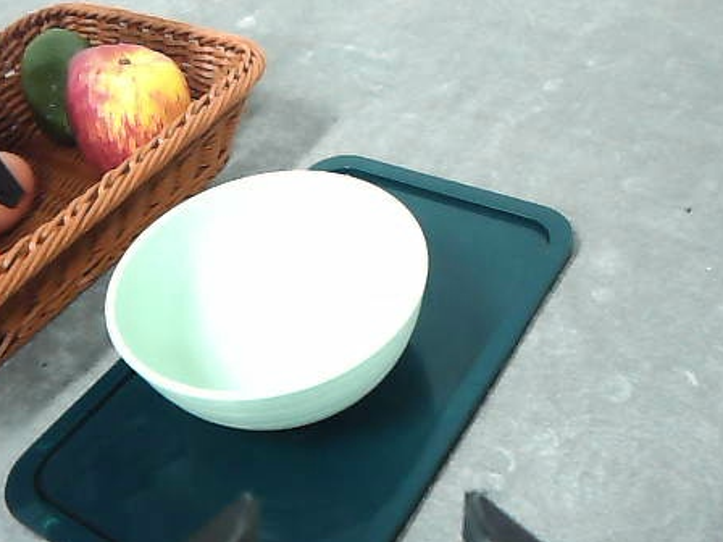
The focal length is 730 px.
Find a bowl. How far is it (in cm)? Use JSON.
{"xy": [263, 305], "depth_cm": 35.6}
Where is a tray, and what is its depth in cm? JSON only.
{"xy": [126, 475], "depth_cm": 31.8}
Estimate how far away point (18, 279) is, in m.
0.324
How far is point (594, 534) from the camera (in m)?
0.278
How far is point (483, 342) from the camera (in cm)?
33.9
